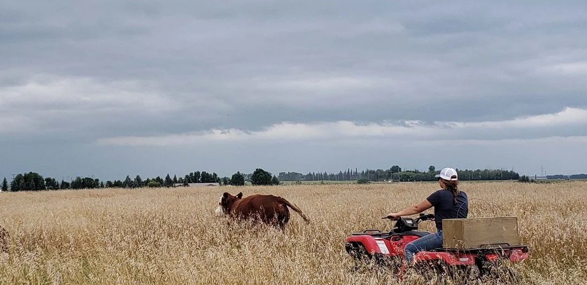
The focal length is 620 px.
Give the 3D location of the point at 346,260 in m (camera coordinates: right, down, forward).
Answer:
(0.79, 1.86, 9.80)

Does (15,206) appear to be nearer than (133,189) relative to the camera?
Yes

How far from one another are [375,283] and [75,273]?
3.22 m

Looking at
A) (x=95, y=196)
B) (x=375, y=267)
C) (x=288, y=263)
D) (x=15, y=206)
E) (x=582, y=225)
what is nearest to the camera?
(x=288, y=263)

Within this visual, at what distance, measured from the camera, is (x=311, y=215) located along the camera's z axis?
58.4 ft

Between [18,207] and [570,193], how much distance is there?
25617 millimetres

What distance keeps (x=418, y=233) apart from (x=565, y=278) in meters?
2.04

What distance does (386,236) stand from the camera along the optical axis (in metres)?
9.47

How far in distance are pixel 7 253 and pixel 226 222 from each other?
5111 millimetres

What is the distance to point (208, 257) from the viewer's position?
7457 mm

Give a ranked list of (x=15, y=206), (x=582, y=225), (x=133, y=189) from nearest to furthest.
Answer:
(x=582, y=225) → (x=15, y=206) → (x=133, y=189)

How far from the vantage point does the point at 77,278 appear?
6.33 m

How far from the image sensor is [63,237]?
1256 centimetres

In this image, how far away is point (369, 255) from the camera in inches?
364

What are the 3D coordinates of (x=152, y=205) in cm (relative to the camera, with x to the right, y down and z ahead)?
(-567, 255, 2418)

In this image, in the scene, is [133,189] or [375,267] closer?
[375,267]

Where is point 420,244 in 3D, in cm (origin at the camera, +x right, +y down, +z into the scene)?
(167, 140, 855)

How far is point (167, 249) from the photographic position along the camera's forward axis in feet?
31.0

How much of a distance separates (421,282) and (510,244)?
131cm

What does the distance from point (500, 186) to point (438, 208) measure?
41.4 m

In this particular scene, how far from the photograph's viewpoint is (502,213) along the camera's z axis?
60.4 feet

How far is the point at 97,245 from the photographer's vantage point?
987cm

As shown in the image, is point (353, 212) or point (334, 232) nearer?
point (334, 232)
